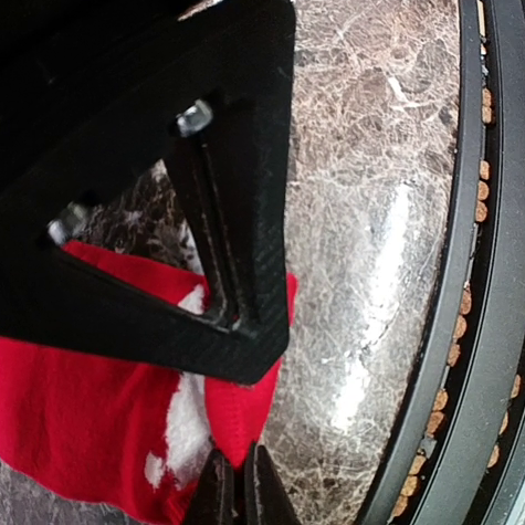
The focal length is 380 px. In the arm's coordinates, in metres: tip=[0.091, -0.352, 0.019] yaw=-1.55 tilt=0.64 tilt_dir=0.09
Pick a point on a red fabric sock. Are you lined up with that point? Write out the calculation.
Red fabric sock: at (76, 420)
Going straight down, the gripper lands at: (240, 446)
Error right in the picture ≈ -0.049 m
Error up in the picture ≈ 0.007 m
Picture right, in the arm's axes = (cos(yaw), sin(yaw)) = (cos(-1.55), sin(-1.55)) = (0.021, -1.000)
Picture up, in the arm's axes = (-sin(yaw), cos(yaw)) = (1.000, 0.021)
Move = error right * picture right + error up * picture up = -0.049 * (0.021, -1.000) + 0.007 * (1.000, 0.021) = (0.006, 0.049) m
Target = tip + move = (0.091, -0.352) + (0.006, 0.049) = (0.097, -0.303) m
Length of the move = sqrt(0.006^2 + 0.049^2) = 0.049 m
Lined up (within 0.02 m)? 0.049 >= 0.02, so no
